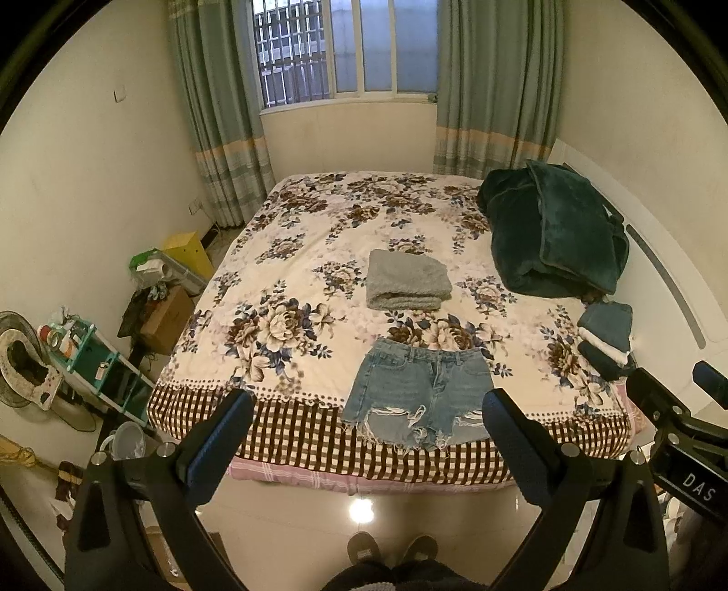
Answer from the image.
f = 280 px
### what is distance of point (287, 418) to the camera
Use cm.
Roughly 78.4 cm.

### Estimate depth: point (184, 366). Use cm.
Roughly 93.2 cm.

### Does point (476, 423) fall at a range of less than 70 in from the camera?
Yes.

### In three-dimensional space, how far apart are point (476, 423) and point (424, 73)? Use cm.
Roughly 224.8 cm.

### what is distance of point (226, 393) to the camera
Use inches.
Roughly 33.1 in.

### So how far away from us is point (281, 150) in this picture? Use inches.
Roughly 79.7 in.

